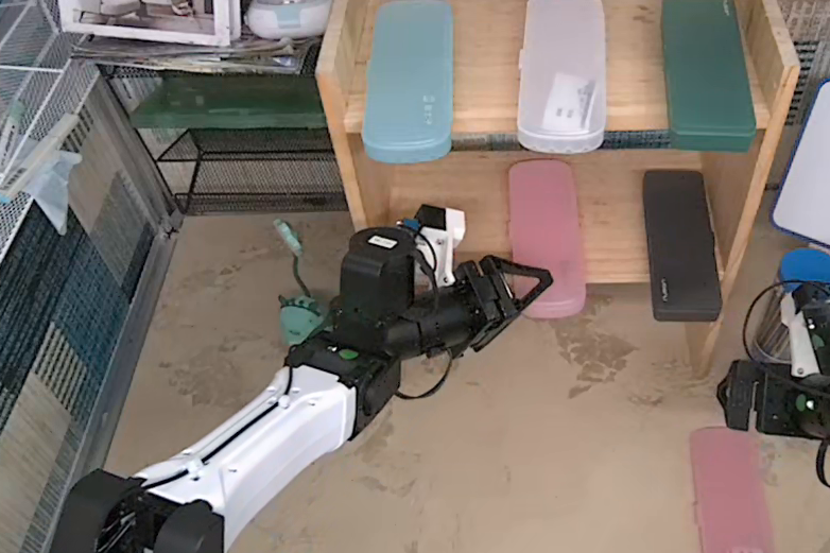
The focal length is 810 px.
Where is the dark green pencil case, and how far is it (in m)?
(709, 108), 0.694 m
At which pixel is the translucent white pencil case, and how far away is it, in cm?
(560, 82), 70.4 cm
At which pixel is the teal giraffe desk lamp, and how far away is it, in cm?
(289, 238), 86.9 cm
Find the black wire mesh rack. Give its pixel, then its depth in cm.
(209, 168), 121.3 cm
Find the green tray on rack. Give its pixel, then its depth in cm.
(183, 102), 100.4 cm
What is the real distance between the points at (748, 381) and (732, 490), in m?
0.230
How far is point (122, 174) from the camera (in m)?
1.163
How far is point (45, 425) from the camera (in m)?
0.962
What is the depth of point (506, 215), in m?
0.903
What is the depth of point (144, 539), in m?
0.491
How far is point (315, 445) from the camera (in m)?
0.598
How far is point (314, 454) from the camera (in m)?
0.602
